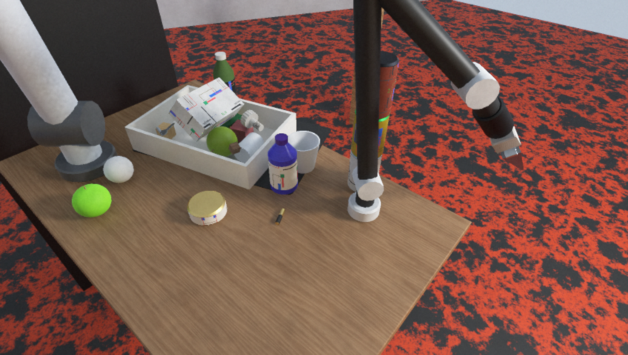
**Does the cylinder seen at (249, 146) lie beyond 80 inches of the camera?**
No.

**I'm trying to tell which is farther from the camera, the bottle seen at (283, 166) or the bolt seen at (251, 120).**
bolt

**I need to know: is the box seen at (205, 109) over 20 inches from the camera?**
Yes.

**Please compute the straight-line distance between the bottle seen at (283, 166) and the bolt seen at (251, 120). Give it in inches.**
9.0

**Pick the farther one: pixel (211, 161) or pixel (365, 187).**
pixel (211, 161)

**Range to pixel (237, 167), in inches?**
34.7

**Tell me how far into the scene pixel (446, 68) sits, measured from the camera. Give it in inches.**
23.2

